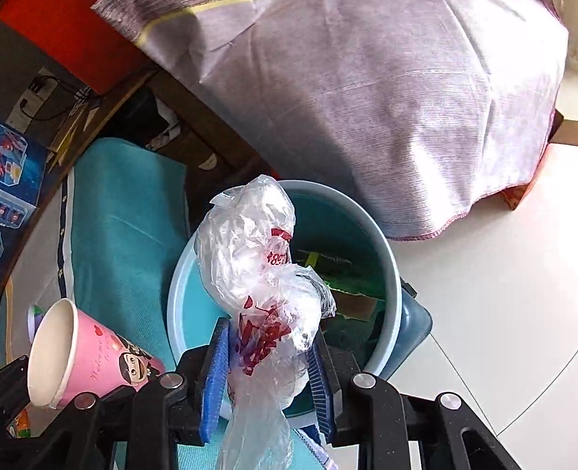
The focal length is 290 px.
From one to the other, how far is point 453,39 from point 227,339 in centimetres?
32.8

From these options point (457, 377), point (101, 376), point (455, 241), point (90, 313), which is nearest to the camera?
point (101, 376)

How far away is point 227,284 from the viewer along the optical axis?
0.375ft

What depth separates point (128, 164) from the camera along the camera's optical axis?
0.450 m

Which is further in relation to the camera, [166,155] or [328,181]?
[166,155]

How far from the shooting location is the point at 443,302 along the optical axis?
557 mm

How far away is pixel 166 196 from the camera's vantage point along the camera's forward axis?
501 mm

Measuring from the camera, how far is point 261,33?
320 mm

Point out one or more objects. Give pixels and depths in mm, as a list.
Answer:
- glossy white tiled floor [508,309]: 487 mm

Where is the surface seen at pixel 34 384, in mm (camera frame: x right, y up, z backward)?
(-155, -90, -108)

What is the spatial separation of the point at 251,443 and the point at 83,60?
625mm

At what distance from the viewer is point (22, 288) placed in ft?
1.362

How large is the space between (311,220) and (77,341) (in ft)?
0.817

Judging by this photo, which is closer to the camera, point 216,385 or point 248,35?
point 216,385

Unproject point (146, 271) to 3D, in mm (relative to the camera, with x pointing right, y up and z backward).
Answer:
(-168, -41, -312)

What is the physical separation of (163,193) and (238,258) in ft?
1.449

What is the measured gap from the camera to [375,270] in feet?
0.860

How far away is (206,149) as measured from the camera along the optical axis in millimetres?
614
